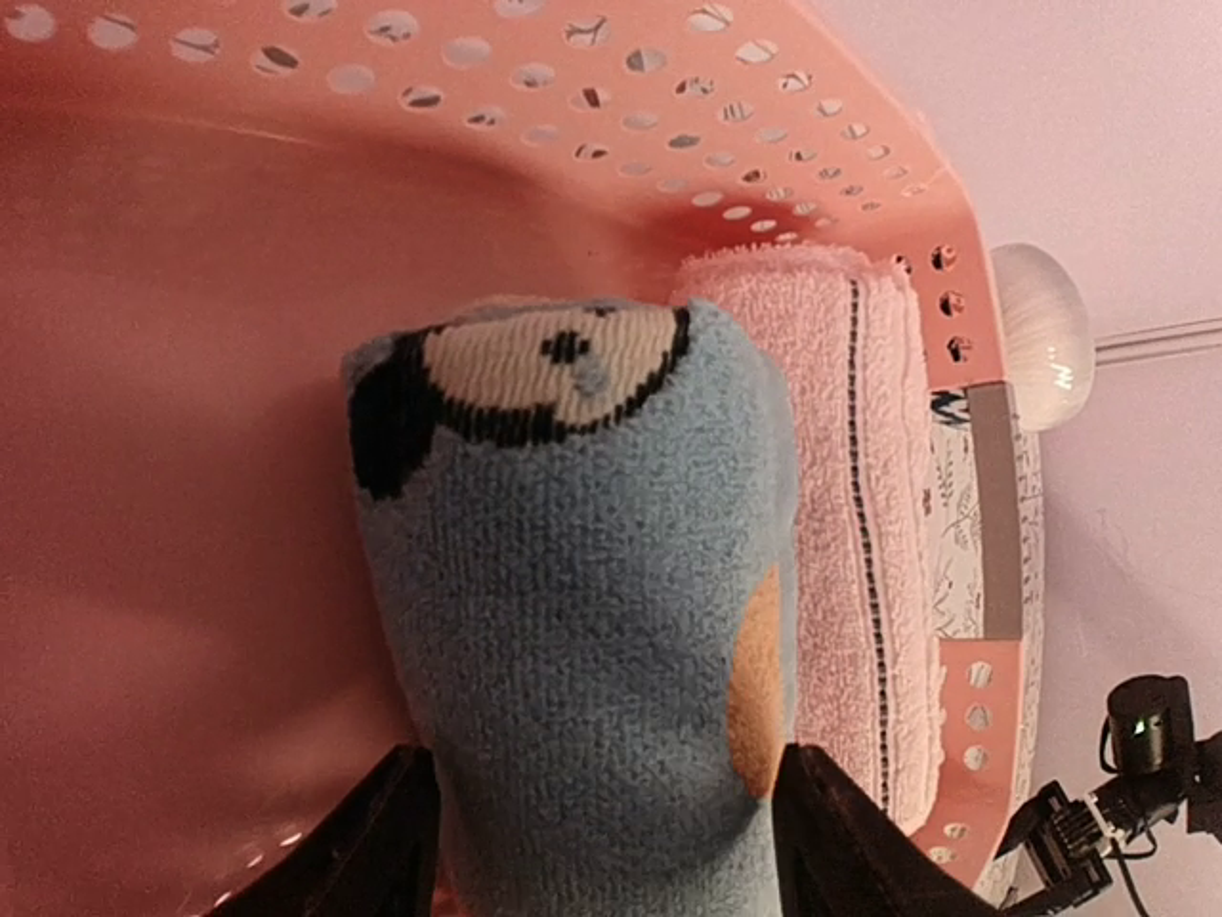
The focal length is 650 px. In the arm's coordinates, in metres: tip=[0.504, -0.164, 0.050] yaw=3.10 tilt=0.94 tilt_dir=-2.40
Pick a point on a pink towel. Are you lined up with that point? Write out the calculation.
Pink towel: pixel (837, 319)
Going straight down, the gripper lands at: (607, 778)
Error right in the picture ≈ 0.068 m
Error up in the picture ≈ 0.091 m
Picture right, in the arm's axes = (cos(yaw), sin(yaw)) = (cos(3.10), sin(3.10)) = (-0.999, 0.042)
Picture up, in the arm's axes = (-sin(yaw), cos(yaw)) = (-0.042, -0.999)
Move = error right * picture right + error up * picture up = 0.068 * (-0.999, 0.042) + 0.091 * (-0.042, -0.999) = (-0.072, -0.088) m
Goal = tip + move = (0.504, -0.164) + (-0.072, -0.088) = (0.432, -0.252) m
Distance to move = sqrt((-0.072)^2 + (-0.088)^2) = 0.114 m
Lined up (within 0.02 m)? 0.114 >= 0.02, so no
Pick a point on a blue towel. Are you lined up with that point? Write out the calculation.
Blue towel: pixel (575, 467)
Going straight down, the gripper lands at: (607, 778)
Error right in the picture ≈ -0.018 m
Error up in the picture ≈ 0.047 m
Picture right, in the arm's axes = (cos(yaw), sin(yaw)) = (cos(3.10), sin(3.10)) = (-0.999, 0.042)
Picture up, in the arm's axes = (-sin(yaw), cos(yaw)) = (-0.042, -0.999)
Move = error right * picture right + error up * picture up = -0.018 * (-0.999, 0.042) + 0.047 * (-0.042, -0.999) = (0.016, -0.048) m
Goal = tip + move = (0.504, -0.164) + (0.016, -0.048) = (0.520, -0.212) m
Distance to move = sqrt(0.016^2 + (-0.048)^2) = 0.051 m
Lined up (within 0.02 m)? 0.051 >= 0.02, so no
